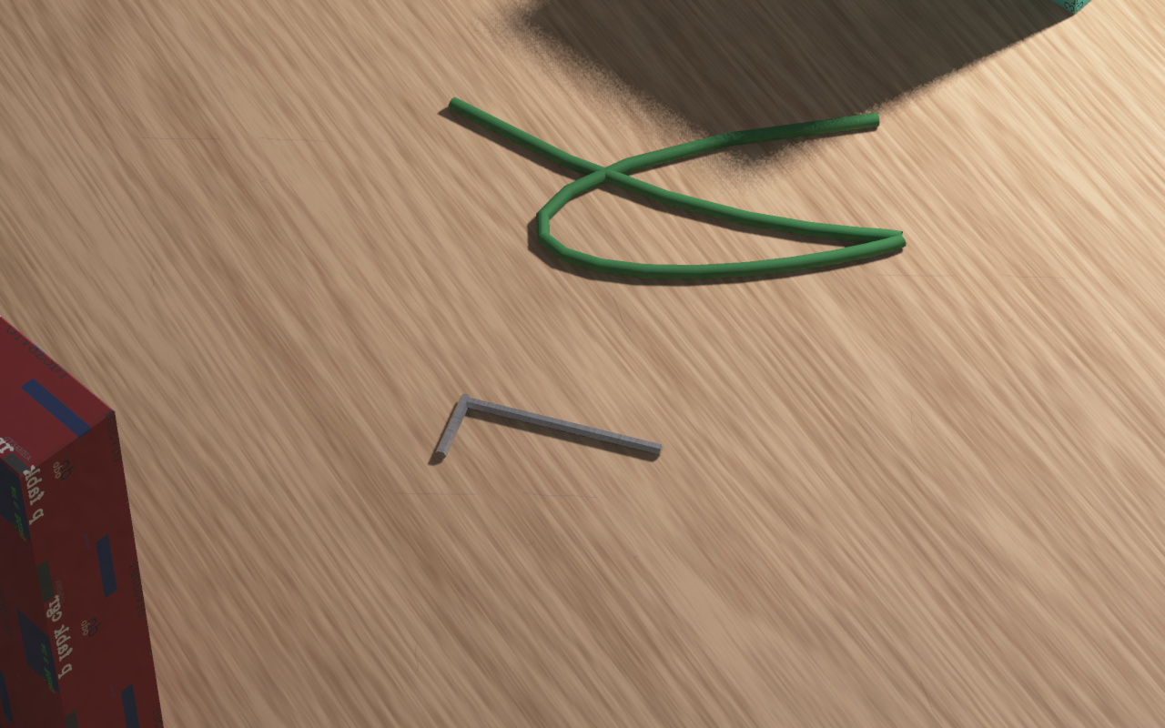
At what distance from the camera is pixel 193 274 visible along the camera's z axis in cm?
144.0

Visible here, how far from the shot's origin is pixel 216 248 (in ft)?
4.75

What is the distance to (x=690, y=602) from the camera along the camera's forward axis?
1.34 metres

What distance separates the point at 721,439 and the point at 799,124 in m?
0.16

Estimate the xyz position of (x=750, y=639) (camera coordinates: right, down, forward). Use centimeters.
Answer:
(5.9, 9.8, 132.5)

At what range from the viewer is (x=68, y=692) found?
1233mm

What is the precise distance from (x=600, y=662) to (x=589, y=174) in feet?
0.77

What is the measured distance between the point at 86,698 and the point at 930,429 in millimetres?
339

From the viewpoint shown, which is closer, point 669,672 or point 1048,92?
point 669,672

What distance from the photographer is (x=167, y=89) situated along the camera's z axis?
150.6 centimetres

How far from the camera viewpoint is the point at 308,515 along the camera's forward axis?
136.3cm

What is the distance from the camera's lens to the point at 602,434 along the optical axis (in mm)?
1382

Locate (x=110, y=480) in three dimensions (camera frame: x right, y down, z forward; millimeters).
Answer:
(-149, 37, 1182)

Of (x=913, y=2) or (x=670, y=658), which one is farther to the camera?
(x=913, y=2)

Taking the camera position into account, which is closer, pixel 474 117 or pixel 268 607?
pixel 268 607

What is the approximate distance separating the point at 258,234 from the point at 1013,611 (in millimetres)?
335

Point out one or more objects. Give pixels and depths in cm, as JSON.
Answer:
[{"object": "hex key", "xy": [539, 421], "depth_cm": 138.7}]

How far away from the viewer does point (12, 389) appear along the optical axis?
116.7cm
